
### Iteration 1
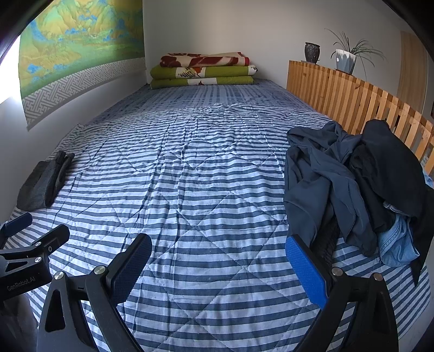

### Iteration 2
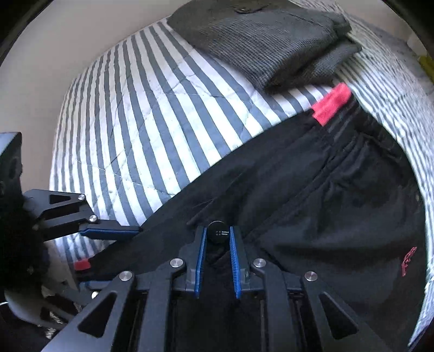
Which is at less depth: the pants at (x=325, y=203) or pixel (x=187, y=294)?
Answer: pixel (x=187, y=294)
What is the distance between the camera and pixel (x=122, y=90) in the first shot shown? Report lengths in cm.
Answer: 114.1
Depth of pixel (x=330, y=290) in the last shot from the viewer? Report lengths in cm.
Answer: 5.3
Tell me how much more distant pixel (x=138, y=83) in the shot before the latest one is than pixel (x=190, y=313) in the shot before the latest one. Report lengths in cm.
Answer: 123.8
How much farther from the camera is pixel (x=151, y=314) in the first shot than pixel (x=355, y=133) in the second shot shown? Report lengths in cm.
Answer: 4.5
